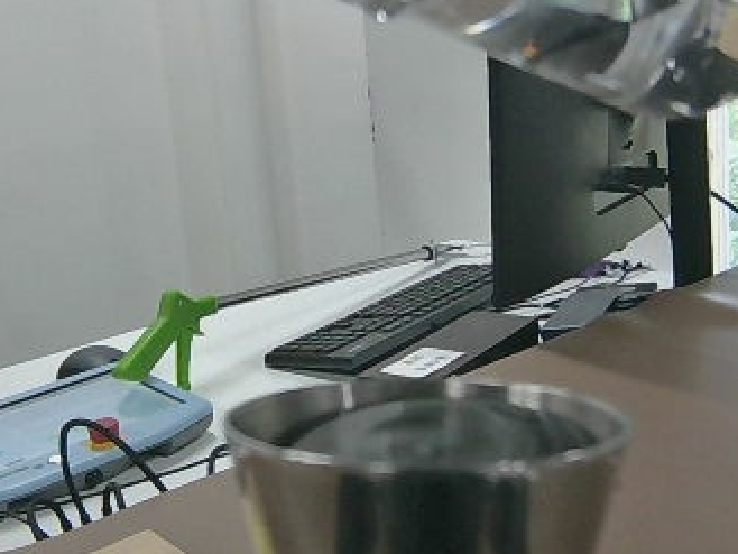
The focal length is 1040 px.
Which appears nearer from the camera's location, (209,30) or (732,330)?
(732,330)

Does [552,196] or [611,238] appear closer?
[552,196]

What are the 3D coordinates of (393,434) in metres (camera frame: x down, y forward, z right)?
(0.027, 0.181, 0.004)

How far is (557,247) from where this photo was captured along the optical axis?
1.034 m

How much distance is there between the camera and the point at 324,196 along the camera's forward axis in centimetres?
258.8

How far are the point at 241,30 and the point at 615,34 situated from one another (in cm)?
255.5

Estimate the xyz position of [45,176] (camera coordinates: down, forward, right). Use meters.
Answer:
(-0.259, 2.646, -0.829)

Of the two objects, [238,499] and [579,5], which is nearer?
[579,5]

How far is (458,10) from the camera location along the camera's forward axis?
0.157m

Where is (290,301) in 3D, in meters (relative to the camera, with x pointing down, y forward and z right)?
(0.036, 1.530, -0.116)

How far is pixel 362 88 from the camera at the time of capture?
95.58 inches

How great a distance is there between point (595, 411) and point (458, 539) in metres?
0.100

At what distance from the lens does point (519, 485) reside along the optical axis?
135 mm

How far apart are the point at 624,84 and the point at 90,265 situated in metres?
2.707

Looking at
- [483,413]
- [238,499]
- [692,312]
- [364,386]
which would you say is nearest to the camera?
[483,413]

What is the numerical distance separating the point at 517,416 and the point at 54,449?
86.3 centimetres

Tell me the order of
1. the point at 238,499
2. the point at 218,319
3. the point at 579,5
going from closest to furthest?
the point at 579,5, the point at 238,499, the point at 218,319

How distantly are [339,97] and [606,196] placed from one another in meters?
1.440

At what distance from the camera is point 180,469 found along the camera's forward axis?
964 millimetres

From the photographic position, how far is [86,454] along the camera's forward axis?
0.966 m

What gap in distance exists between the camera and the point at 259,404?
167 mm

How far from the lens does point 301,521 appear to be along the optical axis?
0.134m

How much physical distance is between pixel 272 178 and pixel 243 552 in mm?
2122
